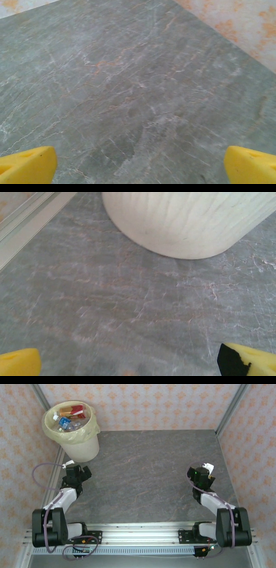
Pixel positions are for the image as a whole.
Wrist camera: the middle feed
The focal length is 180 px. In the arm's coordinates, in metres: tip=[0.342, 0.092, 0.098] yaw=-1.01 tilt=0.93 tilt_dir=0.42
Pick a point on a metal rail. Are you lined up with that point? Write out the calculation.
Metal rail: at (22, 230)
Going straight down, the gripper lands at: (113, 363)
Gap right in the image ~ -0.119 m
Gap up in the image ~ 0.155 m
Image right, in the arm's axes = (cos(yaw), sin(yaw)) = (cos(-1.01), sin(-1.01)) = (0.532, -0.847)
Image up, in the arm's axes = (-sin(yaw), cos(yaw)) = (0.847, 0.532)
Move = gap right * image right + gap up * image up = -0.119 * (0.532, -0.847) + 0.155 * (0.847, 0.532) = (0.068, 0.183) m
Target = tip + move = (0.342, 0.092) + (0.068, 0.183) = (0.410, 0.275) m
Length of the move = sqrt(0.068**2 + 0.183**2) = 0.195 m
Lined up (within 0.02 m)? 0.195 >= 0.02, so no
